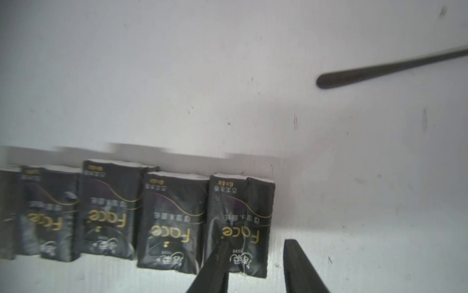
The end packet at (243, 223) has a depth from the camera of 4.2 in.
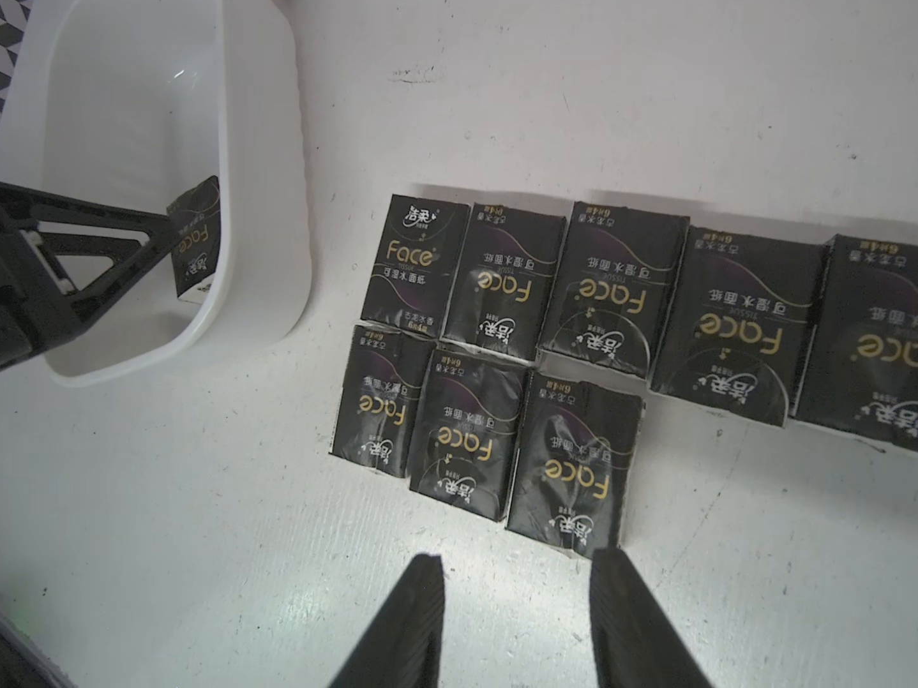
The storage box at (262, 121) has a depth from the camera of 9.1 in.
